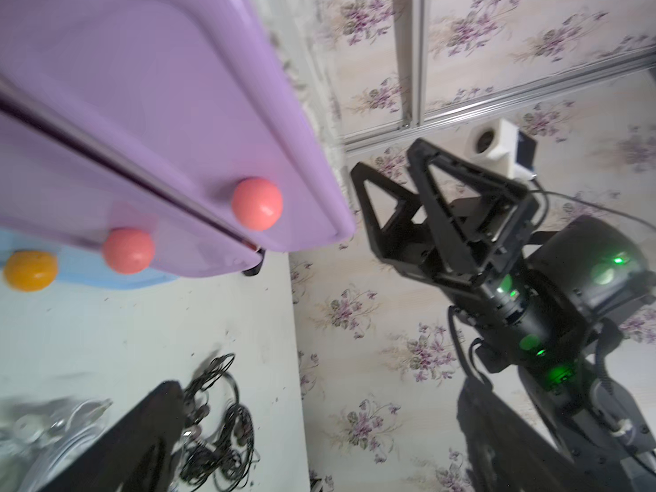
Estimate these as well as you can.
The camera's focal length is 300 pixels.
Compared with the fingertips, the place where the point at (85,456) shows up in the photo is lower.
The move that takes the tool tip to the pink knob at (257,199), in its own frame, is 27 mm left, 39 mm up and 56 mm forward.
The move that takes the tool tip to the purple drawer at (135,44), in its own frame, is 45 mm left, 91 mm up and 20 mm forward.
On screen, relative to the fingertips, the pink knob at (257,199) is higher.
